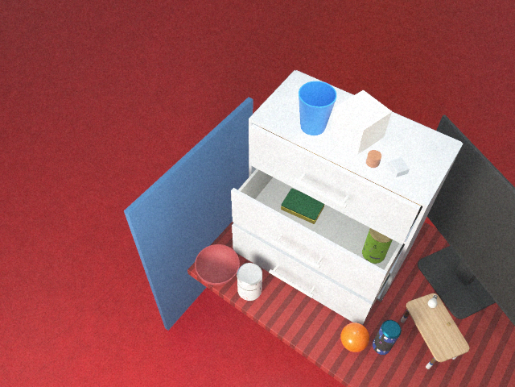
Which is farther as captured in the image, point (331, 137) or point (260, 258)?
point (260, 258)

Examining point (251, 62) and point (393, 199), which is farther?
point (251, 62)

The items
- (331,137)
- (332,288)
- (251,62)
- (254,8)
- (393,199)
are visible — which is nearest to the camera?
(393,199)

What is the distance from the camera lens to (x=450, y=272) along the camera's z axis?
5.262 feet

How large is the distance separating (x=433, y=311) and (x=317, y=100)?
0.682 metres

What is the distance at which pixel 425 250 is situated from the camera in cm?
166.3

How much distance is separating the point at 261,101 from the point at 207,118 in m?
0.368

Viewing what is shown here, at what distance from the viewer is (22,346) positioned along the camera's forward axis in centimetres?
228.7

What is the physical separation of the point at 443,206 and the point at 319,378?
1.072m

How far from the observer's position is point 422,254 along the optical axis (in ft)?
5.427

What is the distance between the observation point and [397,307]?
1.543 meters

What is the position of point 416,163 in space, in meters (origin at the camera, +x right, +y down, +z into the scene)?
(0.380, -0.072, 1.218)

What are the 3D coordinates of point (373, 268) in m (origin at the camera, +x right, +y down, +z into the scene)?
(0.285, 0.183, 1.249)

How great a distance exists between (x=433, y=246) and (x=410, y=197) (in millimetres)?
586

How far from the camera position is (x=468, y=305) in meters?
1.540

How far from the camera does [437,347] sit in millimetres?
1372

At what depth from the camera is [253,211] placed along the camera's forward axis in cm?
139.4
